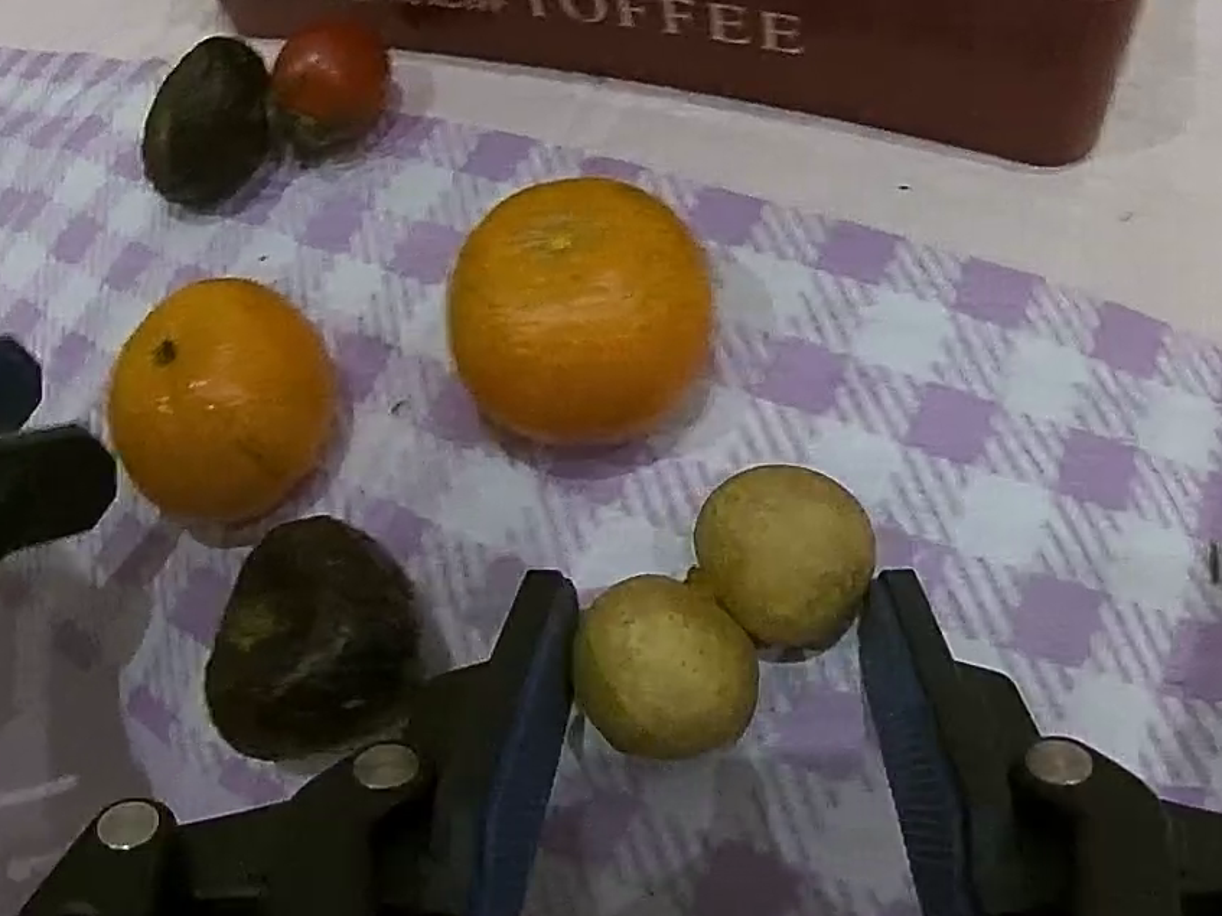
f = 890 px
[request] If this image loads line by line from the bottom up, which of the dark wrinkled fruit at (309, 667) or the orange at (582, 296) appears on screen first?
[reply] the dark wrinkled fruit
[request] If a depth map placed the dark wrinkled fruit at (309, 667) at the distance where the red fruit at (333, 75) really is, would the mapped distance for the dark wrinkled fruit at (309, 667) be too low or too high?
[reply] too high
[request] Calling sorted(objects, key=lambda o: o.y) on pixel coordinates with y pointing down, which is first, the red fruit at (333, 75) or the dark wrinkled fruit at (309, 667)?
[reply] the red fruit
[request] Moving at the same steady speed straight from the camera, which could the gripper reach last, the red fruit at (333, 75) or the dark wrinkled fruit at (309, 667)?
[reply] the red fruit
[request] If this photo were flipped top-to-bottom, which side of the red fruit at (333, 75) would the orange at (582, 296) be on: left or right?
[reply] right
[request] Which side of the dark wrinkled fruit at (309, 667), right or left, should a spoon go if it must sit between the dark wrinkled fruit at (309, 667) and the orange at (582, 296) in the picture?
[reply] right
